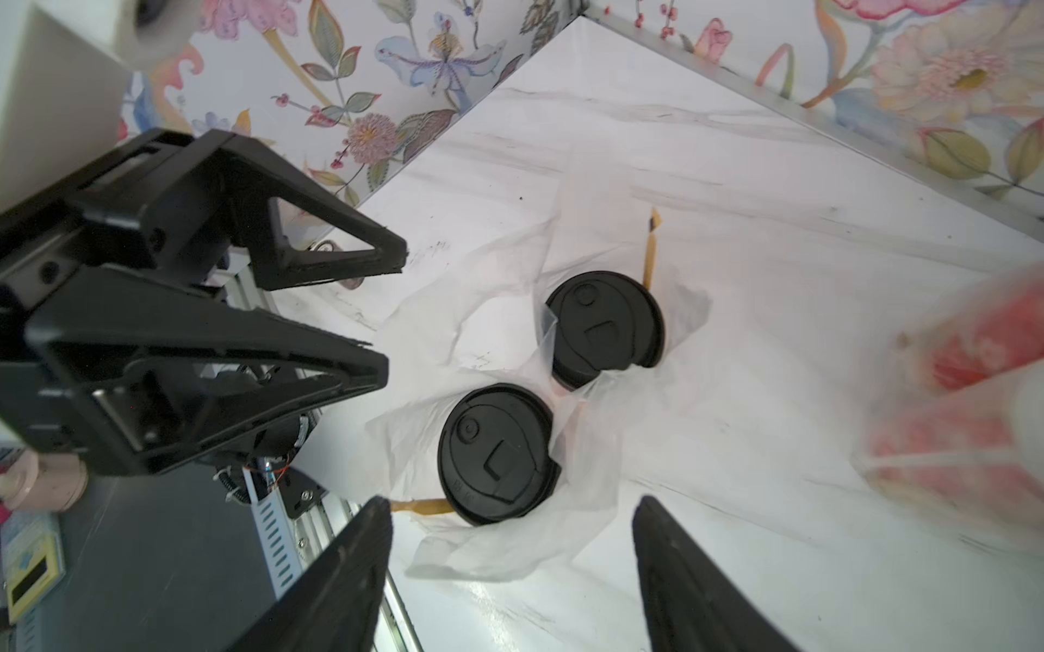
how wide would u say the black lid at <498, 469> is Looks like 7.4 centimeters.
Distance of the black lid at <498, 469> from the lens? Somewhere near 22.7 centimeters.
